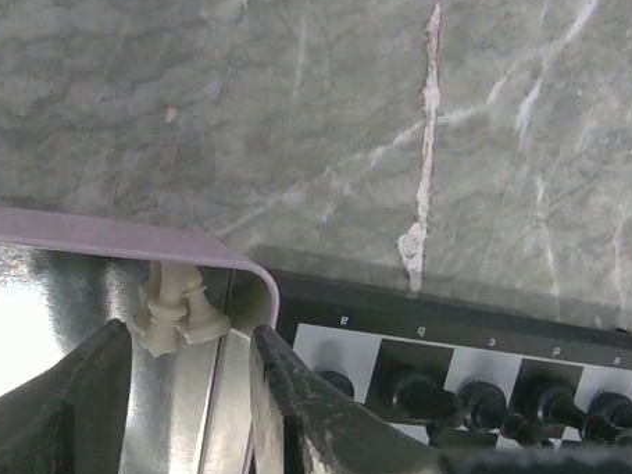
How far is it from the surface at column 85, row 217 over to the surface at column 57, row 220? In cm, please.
about 1.1 cm
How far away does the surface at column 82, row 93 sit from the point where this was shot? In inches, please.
about 7.1 in
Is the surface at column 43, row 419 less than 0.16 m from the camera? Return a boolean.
true
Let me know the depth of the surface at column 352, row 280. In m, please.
about 0.228 m
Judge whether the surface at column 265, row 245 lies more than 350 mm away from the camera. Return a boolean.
false
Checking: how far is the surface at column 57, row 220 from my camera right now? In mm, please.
about 173 mm
